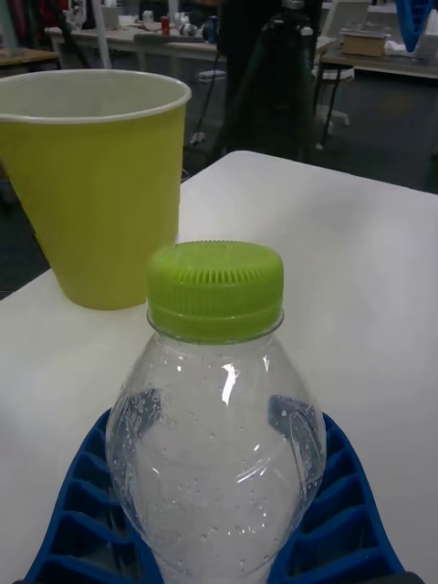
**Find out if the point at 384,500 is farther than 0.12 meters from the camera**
Yep

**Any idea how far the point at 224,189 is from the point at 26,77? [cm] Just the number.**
39.1

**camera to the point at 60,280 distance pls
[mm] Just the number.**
436

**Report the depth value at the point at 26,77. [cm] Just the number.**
39.1

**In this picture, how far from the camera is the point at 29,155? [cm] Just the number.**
29.9

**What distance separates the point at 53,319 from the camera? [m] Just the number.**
0.429

